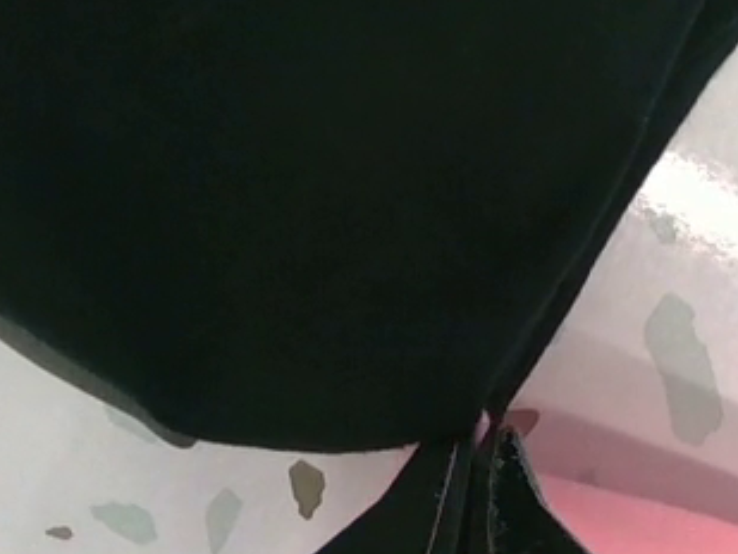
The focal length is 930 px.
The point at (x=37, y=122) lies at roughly 16.6 cm from the camera.
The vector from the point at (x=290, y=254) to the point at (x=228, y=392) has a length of 2.7 cm.
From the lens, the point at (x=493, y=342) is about 16.1 cm away.
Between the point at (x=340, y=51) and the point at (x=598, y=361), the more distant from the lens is the point at (x=598, y=361).
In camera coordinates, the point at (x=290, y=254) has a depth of 16.2 cm.
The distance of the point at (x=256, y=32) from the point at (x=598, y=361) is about 9.0 cm.
